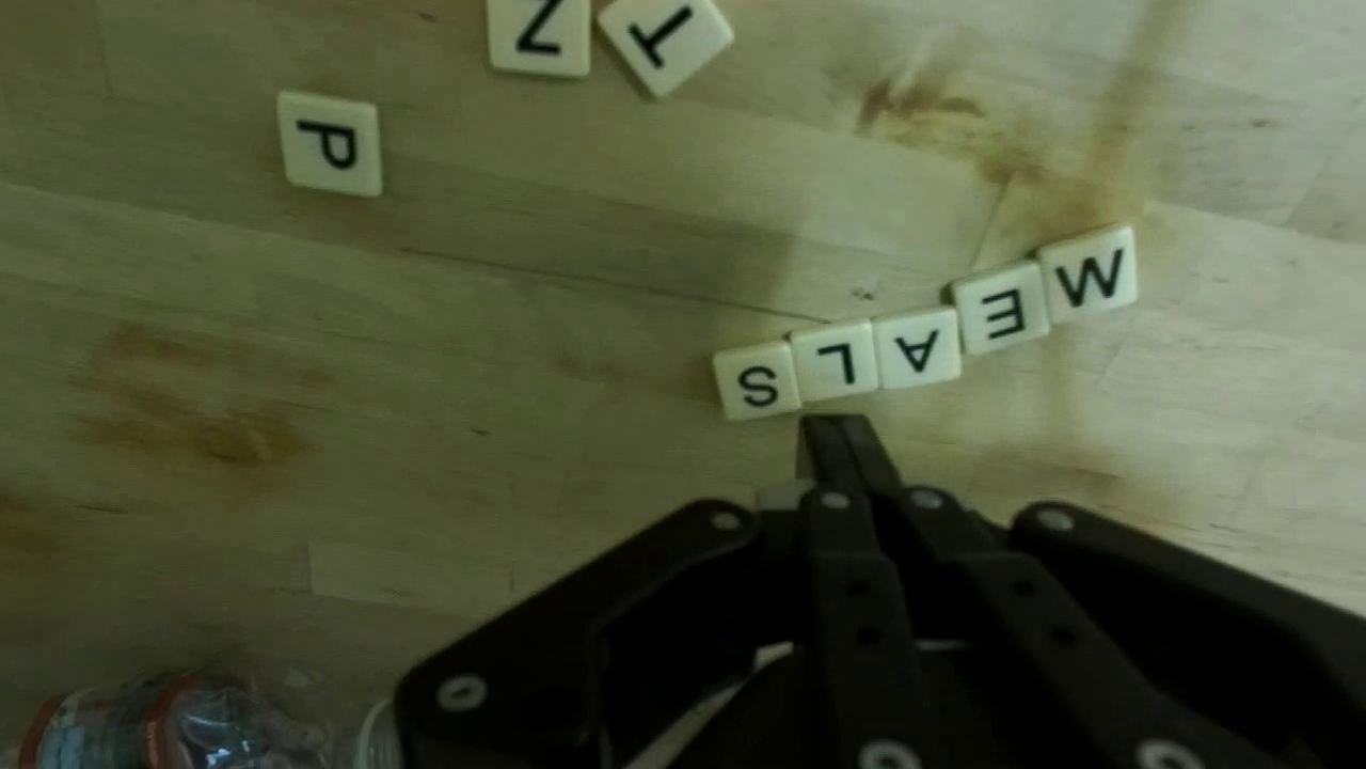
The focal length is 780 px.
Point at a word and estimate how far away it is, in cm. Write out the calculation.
Location: (884, 354)
Edge pixels: (721, 403), (1137, 267)
Size in pixels = sqrt((1137 - 721)**2 + (403 - 267)**2) = 438 px
Real size ~ 9.6 cm
Distance from the camera = focal length * real size / size in pixels = 780 * 9.6 / 438 = 17.1 cm
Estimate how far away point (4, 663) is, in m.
0.255
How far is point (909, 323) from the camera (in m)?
0.176
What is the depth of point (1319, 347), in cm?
18.2
